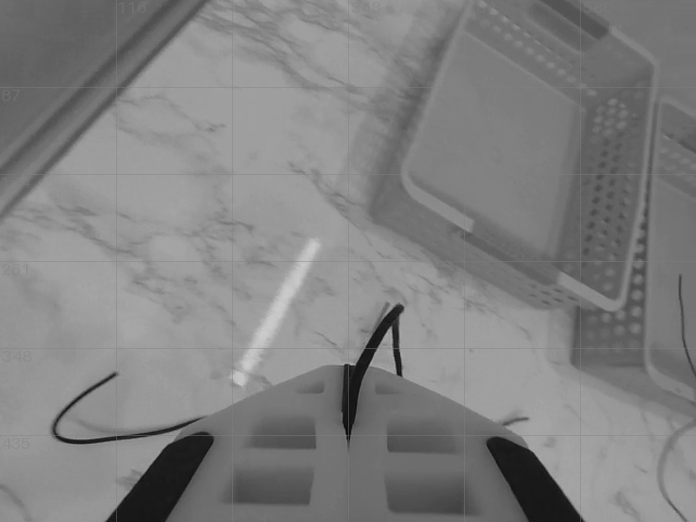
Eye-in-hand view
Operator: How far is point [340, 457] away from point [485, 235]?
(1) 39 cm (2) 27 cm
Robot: (2)
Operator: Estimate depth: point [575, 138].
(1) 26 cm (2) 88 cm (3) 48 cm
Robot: (3)
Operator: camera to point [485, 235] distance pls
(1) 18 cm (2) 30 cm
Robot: (2)
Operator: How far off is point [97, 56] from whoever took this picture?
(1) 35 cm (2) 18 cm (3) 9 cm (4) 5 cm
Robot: (1)
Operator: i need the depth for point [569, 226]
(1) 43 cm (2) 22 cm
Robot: (1)
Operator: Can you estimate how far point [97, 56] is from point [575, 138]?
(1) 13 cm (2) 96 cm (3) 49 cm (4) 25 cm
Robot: (3)
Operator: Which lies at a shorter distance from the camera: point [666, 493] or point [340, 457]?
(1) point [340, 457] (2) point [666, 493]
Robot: (1)
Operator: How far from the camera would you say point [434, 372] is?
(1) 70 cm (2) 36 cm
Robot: (2)
